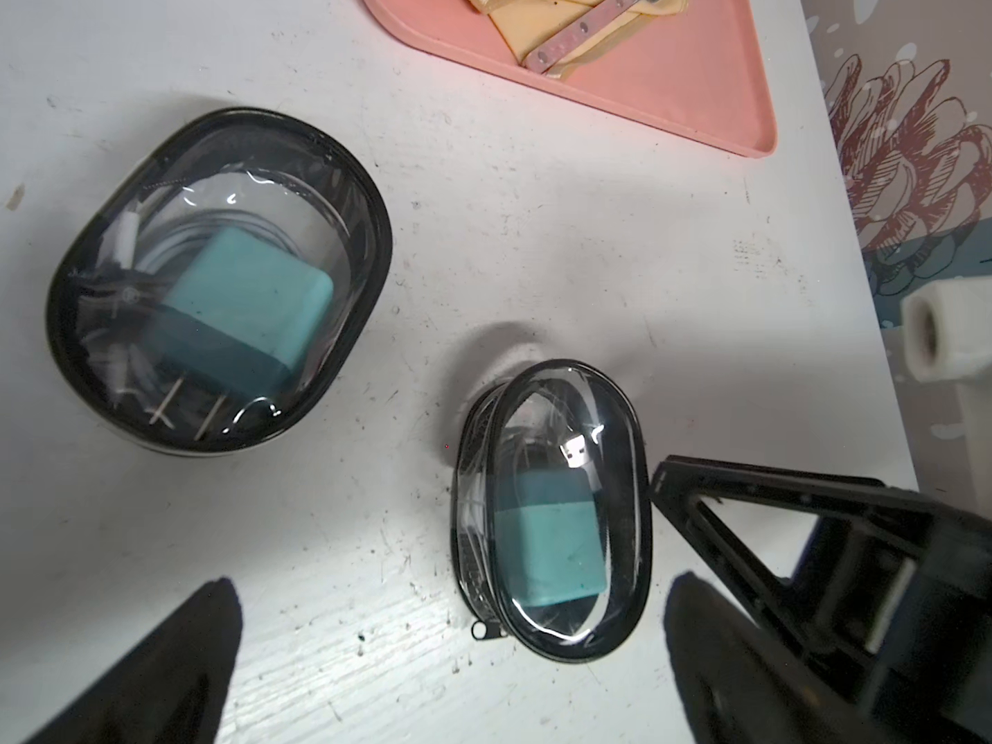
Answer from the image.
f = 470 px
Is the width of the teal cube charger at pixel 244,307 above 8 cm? No.
